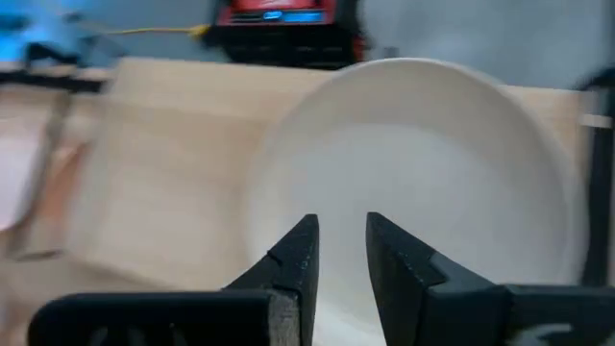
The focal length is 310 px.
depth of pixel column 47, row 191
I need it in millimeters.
It's roughly 486 mm from the lens.
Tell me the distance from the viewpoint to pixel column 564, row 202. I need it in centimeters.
It's roughly 19.9 cm from the lens.
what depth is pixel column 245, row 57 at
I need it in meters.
Roughly 1.182 m.
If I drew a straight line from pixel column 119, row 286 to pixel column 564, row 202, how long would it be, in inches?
About 19.9 in, straight-line.
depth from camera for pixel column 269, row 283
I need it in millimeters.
I'd estimate 60 mm.
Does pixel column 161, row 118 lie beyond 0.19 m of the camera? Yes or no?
Yes.
